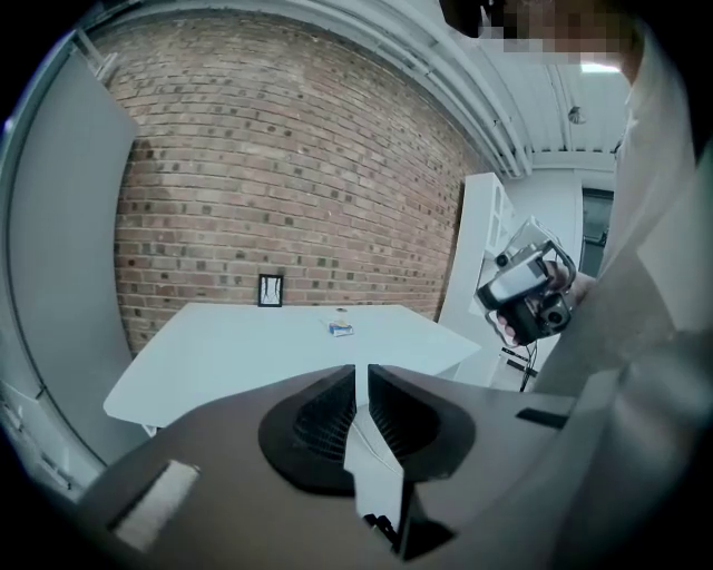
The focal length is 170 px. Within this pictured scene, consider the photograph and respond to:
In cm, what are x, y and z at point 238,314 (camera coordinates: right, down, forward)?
(-49.4, 13.0, 60.1)

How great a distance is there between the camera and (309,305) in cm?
87.4

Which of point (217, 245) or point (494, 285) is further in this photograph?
point (217, 245)

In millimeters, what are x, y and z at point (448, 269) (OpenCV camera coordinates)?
(839, -124, 1485)

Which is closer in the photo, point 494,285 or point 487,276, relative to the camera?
point 494,285

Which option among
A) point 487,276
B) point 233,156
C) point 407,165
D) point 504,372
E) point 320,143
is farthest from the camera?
point 487,276

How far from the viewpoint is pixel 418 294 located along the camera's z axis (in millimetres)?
1324

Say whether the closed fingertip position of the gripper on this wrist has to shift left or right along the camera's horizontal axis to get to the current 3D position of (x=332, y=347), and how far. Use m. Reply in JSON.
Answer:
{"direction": "left", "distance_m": 0.096}

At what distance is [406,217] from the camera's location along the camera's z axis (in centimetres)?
107.4

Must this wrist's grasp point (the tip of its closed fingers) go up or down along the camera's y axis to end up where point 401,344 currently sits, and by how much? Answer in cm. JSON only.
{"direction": "down", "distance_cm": 18.7}

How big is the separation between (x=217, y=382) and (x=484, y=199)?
1.861 m

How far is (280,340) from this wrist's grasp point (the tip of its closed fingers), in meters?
0.496

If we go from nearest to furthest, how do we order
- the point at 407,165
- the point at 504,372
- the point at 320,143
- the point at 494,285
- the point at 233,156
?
the point at 494,285 < the point at 233,156 < the point at 320,143 < the point at 407,165 < the point at 504,372

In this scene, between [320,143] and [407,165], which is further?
[407,165]

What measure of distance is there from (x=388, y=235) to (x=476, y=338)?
3.657 feet

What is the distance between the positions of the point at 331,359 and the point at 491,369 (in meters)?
1.386

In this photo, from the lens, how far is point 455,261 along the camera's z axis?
4.533 ft

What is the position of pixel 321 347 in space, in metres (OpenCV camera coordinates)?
(-0.122, 0.209, 0.514)

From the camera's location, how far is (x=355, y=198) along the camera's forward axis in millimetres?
864

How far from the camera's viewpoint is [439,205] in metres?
1.224

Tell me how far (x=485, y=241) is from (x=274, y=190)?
1492 mm

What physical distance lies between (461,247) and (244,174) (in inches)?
62.74

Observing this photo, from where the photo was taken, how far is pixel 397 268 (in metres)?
1.138

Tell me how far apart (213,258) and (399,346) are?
857 mm

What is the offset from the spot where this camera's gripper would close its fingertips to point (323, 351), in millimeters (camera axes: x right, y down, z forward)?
(-120, 160, 389)

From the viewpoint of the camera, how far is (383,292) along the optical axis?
1.125 metres

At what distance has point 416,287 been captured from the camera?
1291 millimetres
